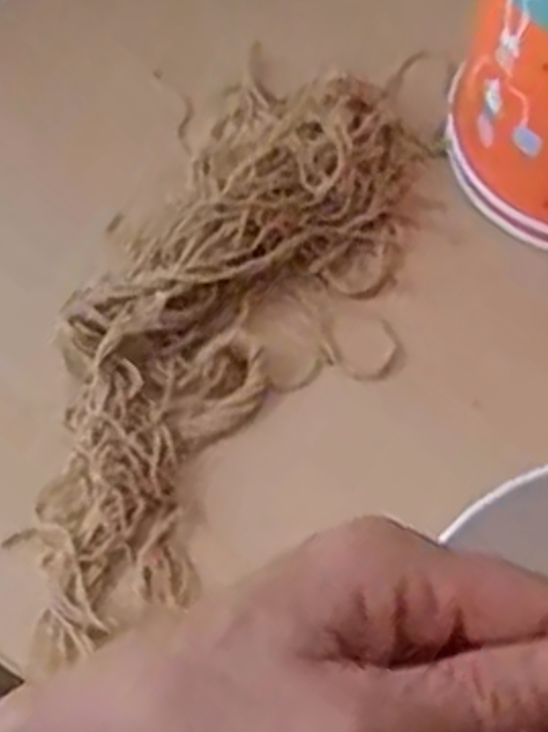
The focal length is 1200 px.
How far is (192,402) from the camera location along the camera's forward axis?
1.855 ft

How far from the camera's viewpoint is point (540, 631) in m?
0.294

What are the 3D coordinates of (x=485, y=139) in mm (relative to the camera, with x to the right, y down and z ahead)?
(104, -110, 586)

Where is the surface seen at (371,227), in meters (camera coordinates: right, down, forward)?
(0.050, -0.070, 0.610)

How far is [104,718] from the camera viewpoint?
278 millimetres

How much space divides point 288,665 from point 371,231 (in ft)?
1.195

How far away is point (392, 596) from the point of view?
28.7 cm

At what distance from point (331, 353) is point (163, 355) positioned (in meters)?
0.079

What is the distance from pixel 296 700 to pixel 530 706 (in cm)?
5.6

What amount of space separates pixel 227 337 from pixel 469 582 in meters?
0.297

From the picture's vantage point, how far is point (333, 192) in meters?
0.602

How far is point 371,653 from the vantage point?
285 millimetres

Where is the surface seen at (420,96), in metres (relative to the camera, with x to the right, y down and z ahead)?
(0.083, -0.152, 0.679)

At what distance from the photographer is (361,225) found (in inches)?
23.92

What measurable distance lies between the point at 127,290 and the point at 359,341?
0.375 ft

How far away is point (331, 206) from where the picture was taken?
23.65 inches

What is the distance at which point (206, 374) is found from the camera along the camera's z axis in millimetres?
564
